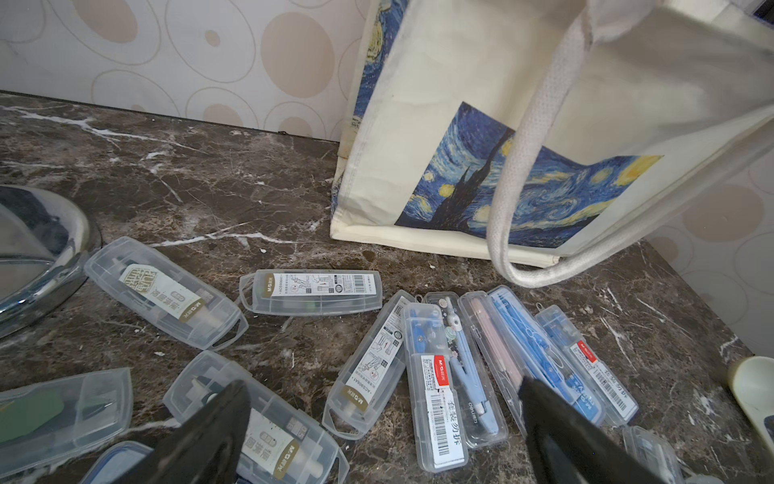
Operator: how far left-right is the bag at 641,116 relative to the hand
Measure in metres. A rough figure will do. Leave out the unit. Positive means left.
Robot: -0.19
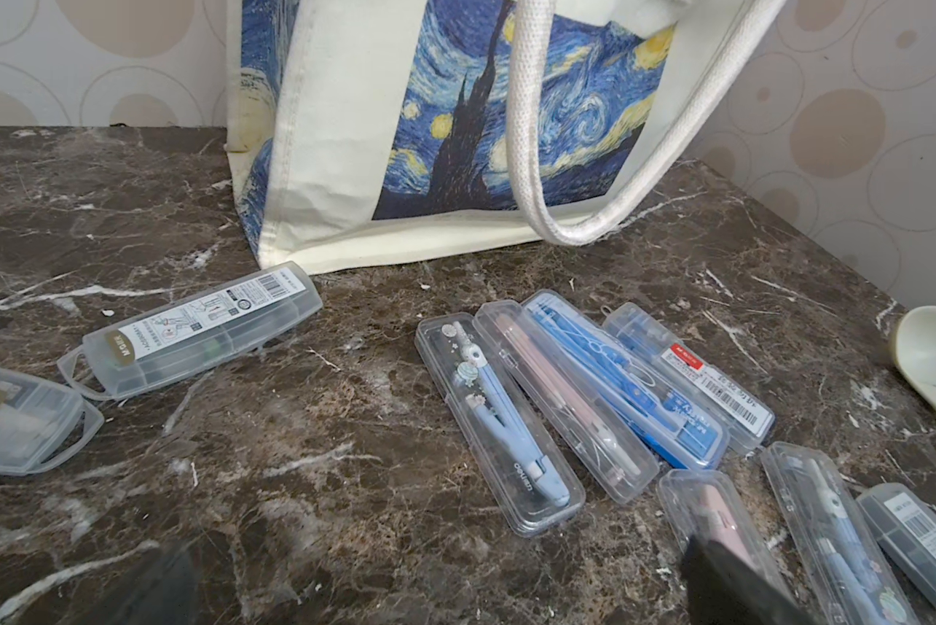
Operator: how far left-right is the white printed label at 221,306 relative to the hand
Measure in metres. A rough figure will do. Leave out the unit. Count left as positive.
Robot: 0.13
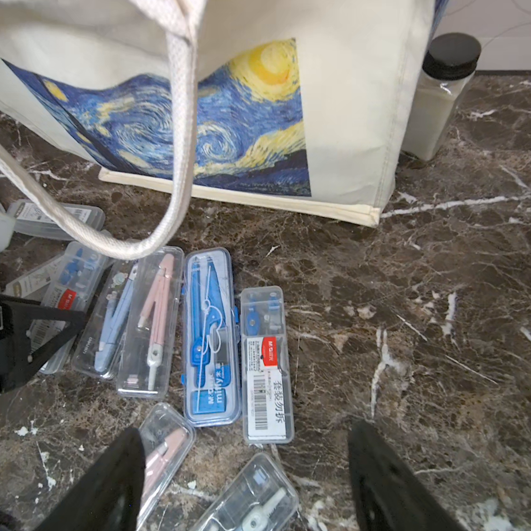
Operator: how far left-right is the case at 213,406 relative to the hand
Measure in metres. A rough figure will do. Leave out the unit. Count left as positive.
Robot: 0.03
